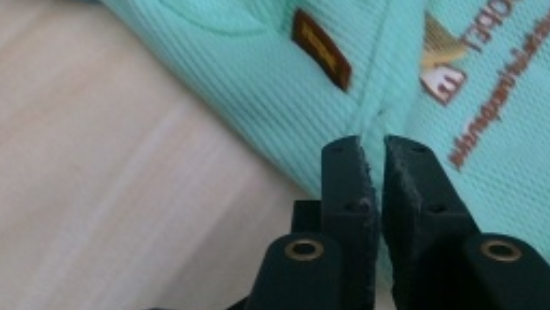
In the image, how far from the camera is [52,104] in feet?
0.520

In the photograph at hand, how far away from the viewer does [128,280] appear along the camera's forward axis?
0.454ft

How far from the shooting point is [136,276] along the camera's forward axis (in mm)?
139

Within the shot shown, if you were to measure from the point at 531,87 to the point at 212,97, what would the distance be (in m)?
0.108

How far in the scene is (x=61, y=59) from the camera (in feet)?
0.539

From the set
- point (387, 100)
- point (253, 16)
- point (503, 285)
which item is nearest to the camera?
point (503, 285)

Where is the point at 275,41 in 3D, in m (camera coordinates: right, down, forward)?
(0.000, -0.036, 0.148)

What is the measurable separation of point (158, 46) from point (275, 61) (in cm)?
4.0

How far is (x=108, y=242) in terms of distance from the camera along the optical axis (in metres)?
0.142

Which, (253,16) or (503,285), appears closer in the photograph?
(503,285)

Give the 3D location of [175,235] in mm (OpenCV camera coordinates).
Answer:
(-28, 24, 142)

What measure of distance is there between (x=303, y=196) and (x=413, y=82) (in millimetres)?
49

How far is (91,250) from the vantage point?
0.465ft

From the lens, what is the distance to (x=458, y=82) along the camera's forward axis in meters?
0.151

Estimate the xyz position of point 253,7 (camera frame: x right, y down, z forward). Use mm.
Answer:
(-7, -49, 157)

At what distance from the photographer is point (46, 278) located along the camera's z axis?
0.458 ft

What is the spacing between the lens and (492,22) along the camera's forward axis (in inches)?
6.28

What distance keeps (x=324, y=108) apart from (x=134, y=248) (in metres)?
0.068

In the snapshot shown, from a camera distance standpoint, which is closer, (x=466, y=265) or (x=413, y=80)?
(x=466, y=265)

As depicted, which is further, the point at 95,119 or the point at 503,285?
the point at 95,119

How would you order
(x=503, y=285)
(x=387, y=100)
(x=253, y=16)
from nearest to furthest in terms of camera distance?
(x=503, y=285) → (x=387, y=100) → (x=253, y=16)

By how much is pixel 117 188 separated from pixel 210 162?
0.093 feet

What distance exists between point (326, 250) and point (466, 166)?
8.7 centimetres
